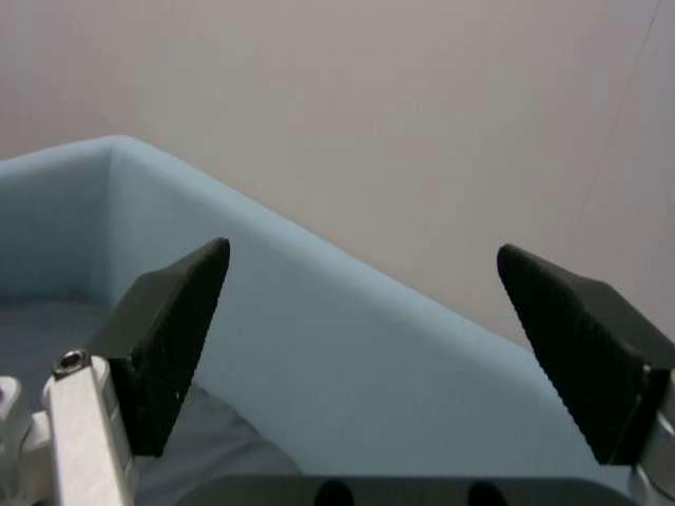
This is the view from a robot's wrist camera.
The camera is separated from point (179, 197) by 46 cm.
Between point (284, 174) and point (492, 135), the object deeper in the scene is point (284, 174).
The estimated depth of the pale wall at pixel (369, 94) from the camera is 47 cm.
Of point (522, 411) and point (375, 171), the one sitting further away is point (375, 171).
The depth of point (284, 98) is 52 cm.
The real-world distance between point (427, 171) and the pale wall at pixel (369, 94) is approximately 12 cm.
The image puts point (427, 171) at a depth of 44 cm.
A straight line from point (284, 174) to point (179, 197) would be 15 cm long.
